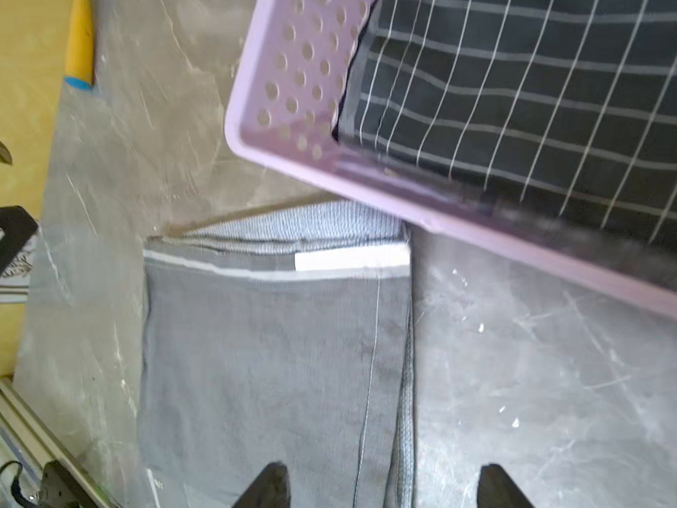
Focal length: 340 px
The grey cloth at (x=278, y=350): how far in front of the fingers, along the direction the hand points? Round it. 6 inches ahead.
The black checked cloth at (x=646, y=112): how far in front of the fingers, along the direction the hand points? Round it. 4 inches ahead.
The lilac perforated basket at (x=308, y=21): how far in front of the fingers, along the direction the hand points? Round it. 7 inches ahead.
Left or right of the gripper: the grey cloth at (x=278, y=350)? Pretty sure it's left.
